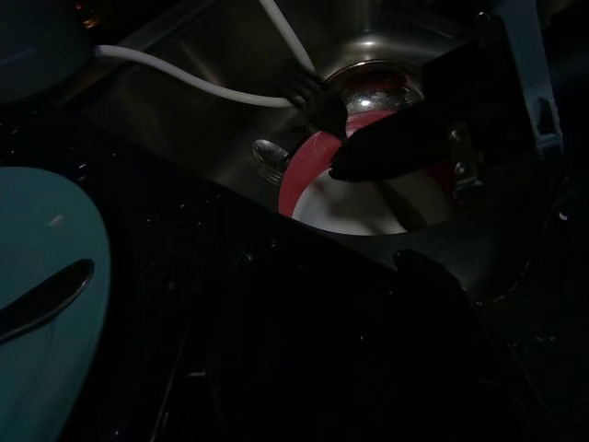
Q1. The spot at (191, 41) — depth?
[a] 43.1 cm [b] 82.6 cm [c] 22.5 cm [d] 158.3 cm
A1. [a] 43.1 cm

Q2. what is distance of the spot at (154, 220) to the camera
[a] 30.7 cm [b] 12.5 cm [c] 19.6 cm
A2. [c] 19.6 cm

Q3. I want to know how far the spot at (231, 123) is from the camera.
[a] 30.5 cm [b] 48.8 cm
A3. [b] 48.8 cm

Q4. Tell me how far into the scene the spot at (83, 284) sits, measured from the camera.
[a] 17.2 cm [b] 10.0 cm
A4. [a] 17.2 cm

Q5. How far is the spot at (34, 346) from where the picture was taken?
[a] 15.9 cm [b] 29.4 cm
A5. [a] 15.9 cm

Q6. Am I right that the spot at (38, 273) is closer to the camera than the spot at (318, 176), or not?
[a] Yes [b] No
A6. [a] Yes

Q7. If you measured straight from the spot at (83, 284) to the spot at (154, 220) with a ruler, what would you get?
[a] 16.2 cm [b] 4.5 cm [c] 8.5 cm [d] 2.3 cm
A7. [b] 4.5 cm

